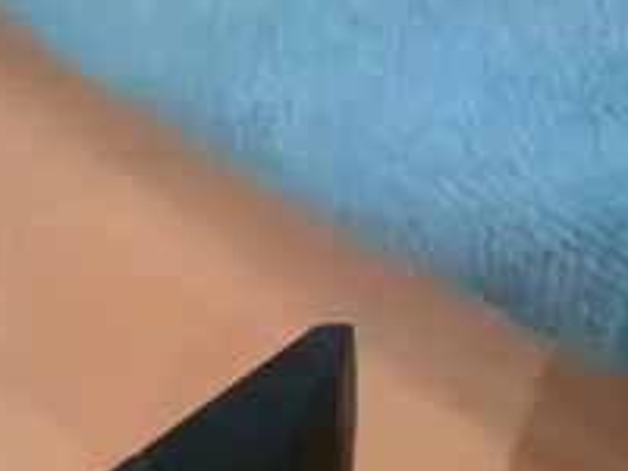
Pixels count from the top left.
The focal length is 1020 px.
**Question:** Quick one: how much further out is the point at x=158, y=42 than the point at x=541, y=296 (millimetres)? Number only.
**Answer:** 44

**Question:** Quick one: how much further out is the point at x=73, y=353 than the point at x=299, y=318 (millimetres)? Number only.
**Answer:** 40

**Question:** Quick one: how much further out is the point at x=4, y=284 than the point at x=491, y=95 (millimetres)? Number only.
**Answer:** 87

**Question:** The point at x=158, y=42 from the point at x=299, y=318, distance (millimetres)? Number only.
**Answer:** 49

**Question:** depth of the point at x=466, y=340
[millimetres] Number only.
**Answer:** 143

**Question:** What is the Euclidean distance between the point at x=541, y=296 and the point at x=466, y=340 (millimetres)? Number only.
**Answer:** 24

